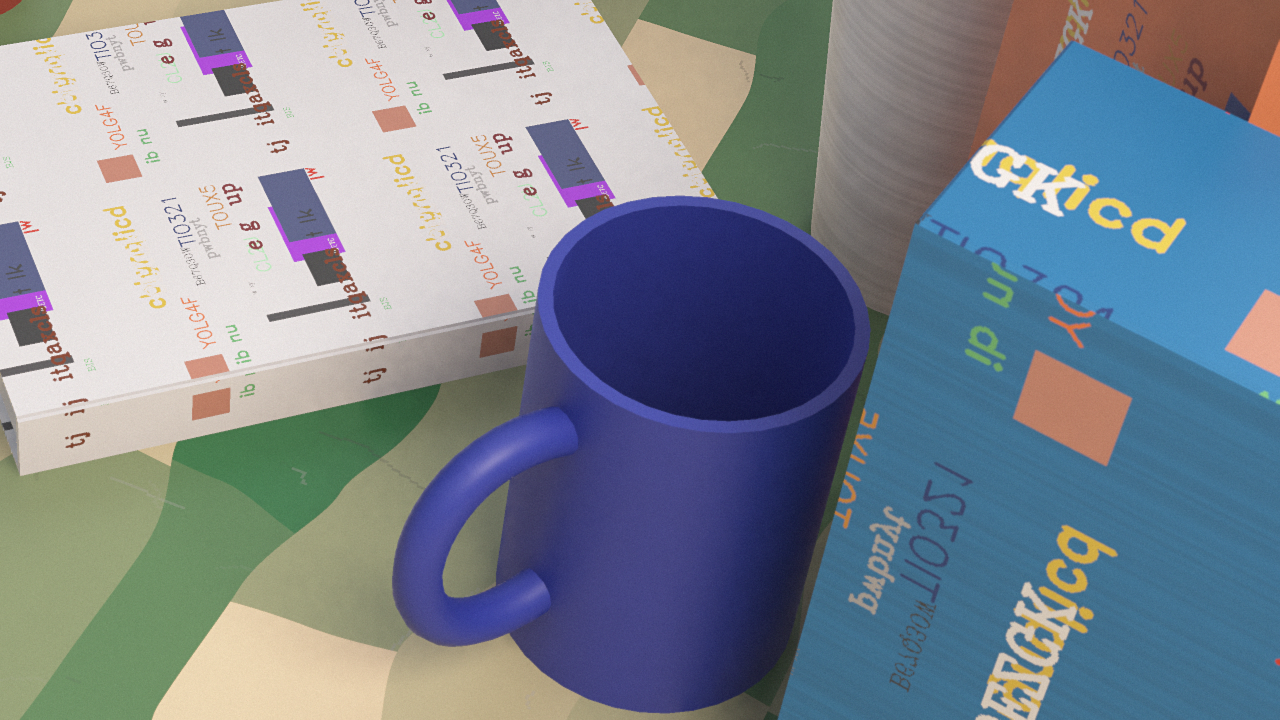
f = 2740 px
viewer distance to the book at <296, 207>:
641 mm
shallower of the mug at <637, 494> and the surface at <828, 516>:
the mug at <637, 494>
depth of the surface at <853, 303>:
543 mm
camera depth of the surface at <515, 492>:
563 mm
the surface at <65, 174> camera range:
639 mm
